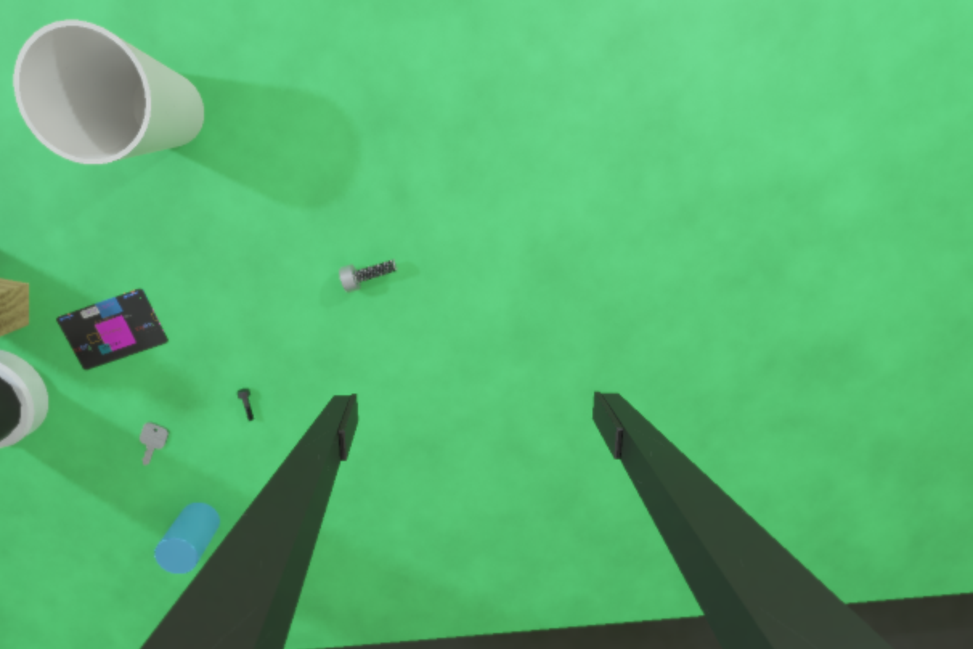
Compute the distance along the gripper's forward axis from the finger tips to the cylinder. The fingertips would draw even with the cylinder after a forward move of 21.6 cm.
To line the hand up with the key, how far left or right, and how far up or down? Aiming the tool tip at the key without moving forward requires 28.0 cm left and 18.2 cm down.
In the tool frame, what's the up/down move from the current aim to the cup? Viewed through the wrist-mounted camera, the cup is displaced vertically from the gripper's boresight by 11.9 cm up.
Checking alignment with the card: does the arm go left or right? Relative to my fingers, the card is on my left.
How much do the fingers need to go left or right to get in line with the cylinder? The left/right displacement of the cylinder relative to the tool tip is 23.6 cm left.
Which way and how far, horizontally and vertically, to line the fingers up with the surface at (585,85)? The planar move that aligns the end effector with the surface at (585,85) is 10.2 cm right and 12.9 cm up.
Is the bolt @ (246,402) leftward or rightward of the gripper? The side of the gripper that the bolt @ (246,402) is on is the left.
